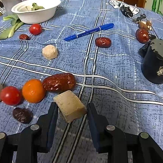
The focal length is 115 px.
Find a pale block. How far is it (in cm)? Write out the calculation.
Location: (70, 105)
Endpoints: (62, 92), (78, 118)
Apparent size = sqrt((78 - 62)^2 + (118 - 92)^2) = 31 px
Physical size: about 3.1 cm
Depth = focal length * physical size / apparent size = 115 * 3.1 / 31 = 11.5 cm
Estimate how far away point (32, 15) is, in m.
0.26
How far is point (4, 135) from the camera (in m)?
0.06
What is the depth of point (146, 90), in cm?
14.2
